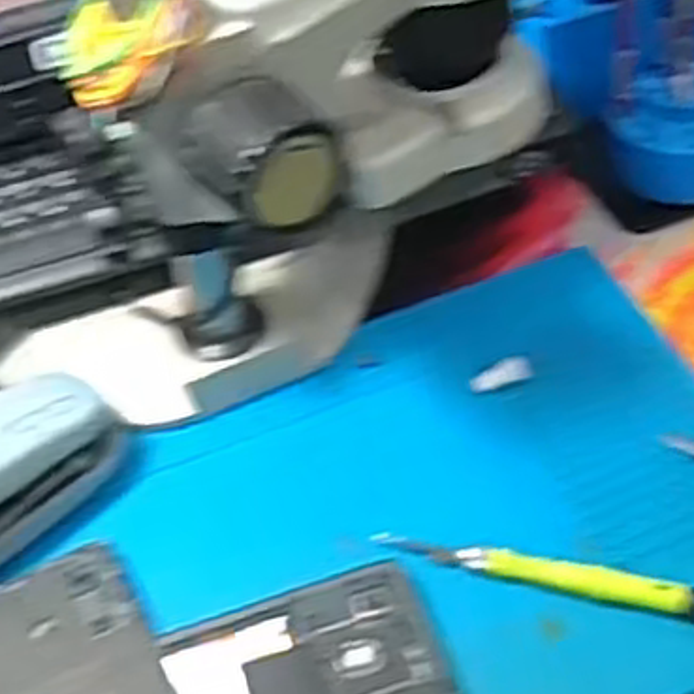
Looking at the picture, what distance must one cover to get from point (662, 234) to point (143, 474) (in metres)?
0.285

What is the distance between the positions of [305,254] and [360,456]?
0.116 meters

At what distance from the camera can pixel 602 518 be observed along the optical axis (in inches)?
19.69

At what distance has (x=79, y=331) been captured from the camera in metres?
0.577

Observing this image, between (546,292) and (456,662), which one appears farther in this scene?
(546,292)

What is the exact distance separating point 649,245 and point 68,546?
316 mm

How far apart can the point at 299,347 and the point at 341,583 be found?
13.1 cm

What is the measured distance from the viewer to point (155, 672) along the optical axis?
0.465 metres

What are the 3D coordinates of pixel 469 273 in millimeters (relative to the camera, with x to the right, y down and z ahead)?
(62, -37, 605)

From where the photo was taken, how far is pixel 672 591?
1.506 feet

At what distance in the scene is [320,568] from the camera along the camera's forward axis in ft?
1.664

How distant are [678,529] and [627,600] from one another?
4.3 centimetres

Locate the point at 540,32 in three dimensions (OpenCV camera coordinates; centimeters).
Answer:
(10.6, -17.2, 64.6)

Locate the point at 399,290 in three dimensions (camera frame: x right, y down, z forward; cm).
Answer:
(2.7, -2.9, 60.2)

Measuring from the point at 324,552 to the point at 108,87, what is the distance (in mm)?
211

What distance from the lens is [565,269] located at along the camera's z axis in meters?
0.590

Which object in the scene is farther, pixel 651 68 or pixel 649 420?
pixel 651 68

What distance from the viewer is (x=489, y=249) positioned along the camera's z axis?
61.6 centimetres

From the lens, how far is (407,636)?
18.25 inches

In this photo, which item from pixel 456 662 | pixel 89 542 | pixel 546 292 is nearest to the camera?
pixel 456 662

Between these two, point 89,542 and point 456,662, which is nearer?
point 456,662

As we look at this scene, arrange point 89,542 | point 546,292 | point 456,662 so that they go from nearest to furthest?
point 456,662 → point 89,542 → point 546,292

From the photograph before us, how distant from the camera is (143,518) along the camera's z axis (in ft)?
1.700
